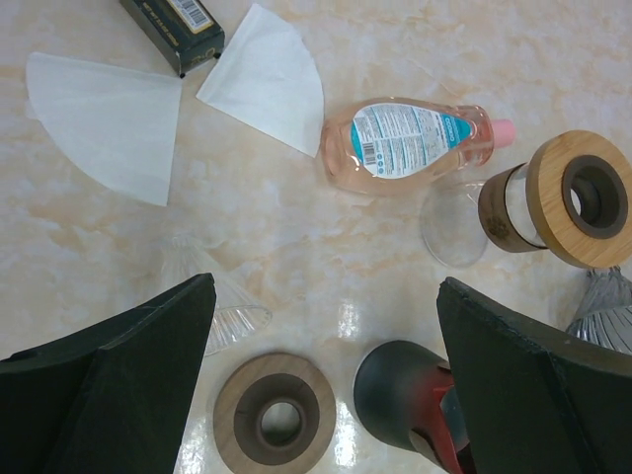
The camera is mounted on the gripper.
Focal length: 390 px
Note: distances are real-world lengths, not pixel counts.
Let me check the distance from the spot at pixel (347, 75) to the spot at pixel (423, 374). 29.2 centimeters.
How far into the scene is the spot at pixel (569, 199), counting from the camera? 26.0 centimeters.
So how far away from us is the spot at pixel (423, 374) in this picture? 28.1 centimeters.
